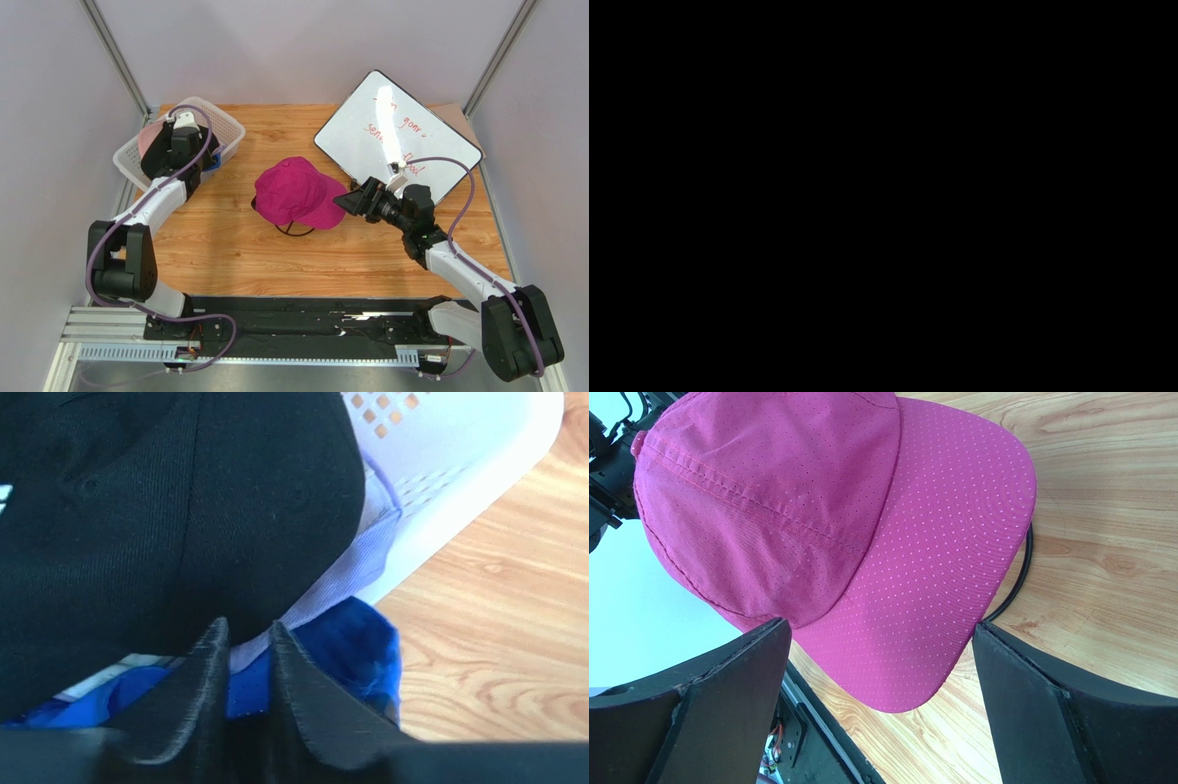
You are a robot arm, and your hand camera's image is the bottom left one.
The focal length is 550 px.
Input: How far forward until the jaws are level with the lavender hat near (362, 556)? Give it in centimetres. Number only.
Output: 3
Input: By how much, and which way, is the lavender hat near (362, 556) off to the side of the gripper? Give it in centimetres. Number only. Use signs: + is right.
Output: 4
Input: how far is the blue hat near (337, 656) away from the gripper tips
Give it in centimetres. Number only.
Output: 3
